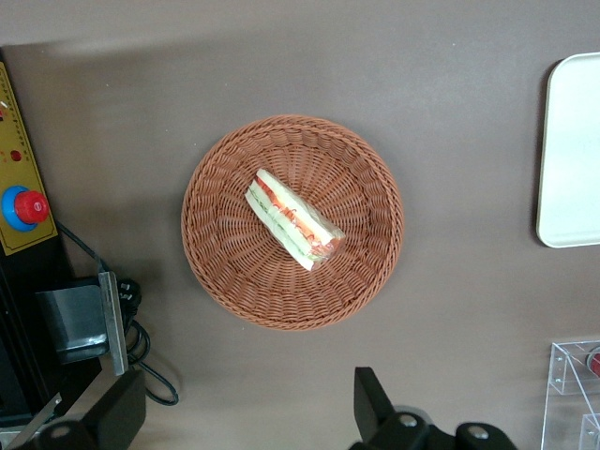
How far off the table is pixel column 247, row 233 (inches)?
approx. 0.7 inches
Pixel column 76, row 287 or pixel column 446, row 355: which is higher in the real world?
pixel column 76, row 287
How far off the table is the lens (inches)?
approx. 20.4 inches
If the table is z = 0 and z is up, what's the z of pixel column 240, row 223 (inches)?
approx. 0.7 inches
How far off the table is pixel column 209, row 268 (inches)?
approx. 1.8 inches
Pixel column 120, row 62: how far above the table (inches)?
approx. 0.0 inches
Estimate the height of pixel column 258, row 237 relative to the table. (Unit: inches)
approx. 0.7 inches
